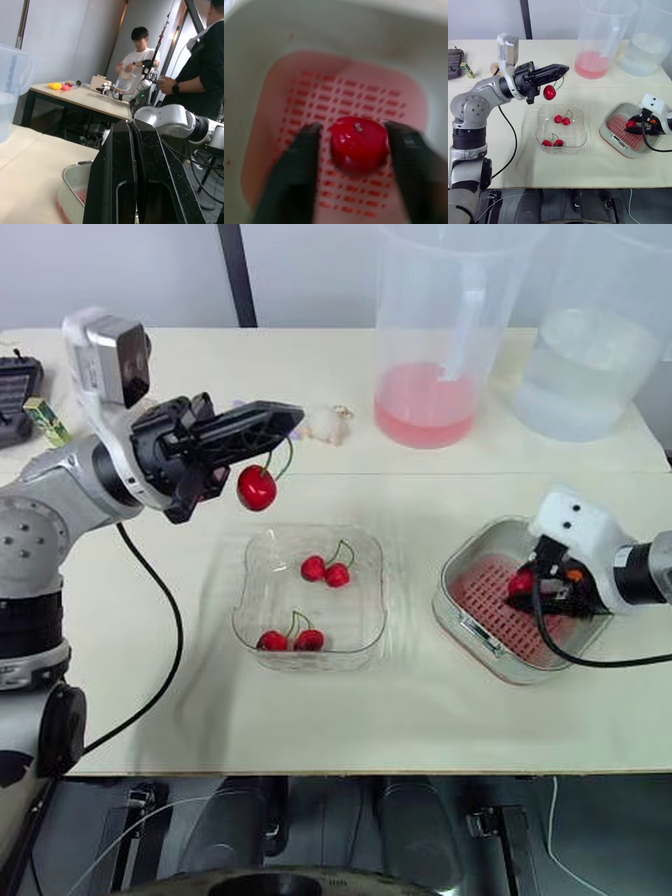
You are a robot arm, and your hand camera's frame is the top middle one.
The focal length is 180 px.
The physical width of the loose cherry near (360, 145) comes out to 1.1 inches.
The estimated distance from the loose cherry near (360, 145) to the red colander near (341, 88) is 2.5 inches.
The distance between the lens and the red colander near (341, 88) is 5.4 inches.
The range from the camera to the loose cherry near (360, 145) is 3.2 inches.
